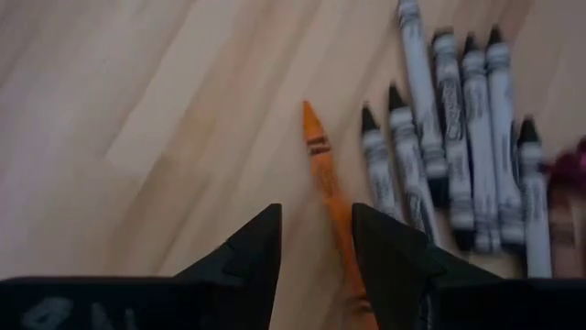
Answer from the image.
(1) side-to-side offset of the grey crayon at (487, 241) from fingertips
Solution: Right: 5.9 cm.
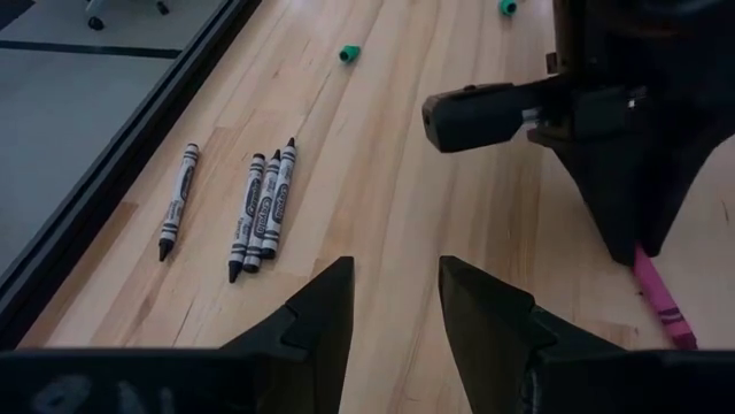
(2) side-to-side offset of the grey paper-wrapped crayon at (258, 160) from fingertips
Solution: Left: 8.6 cm.
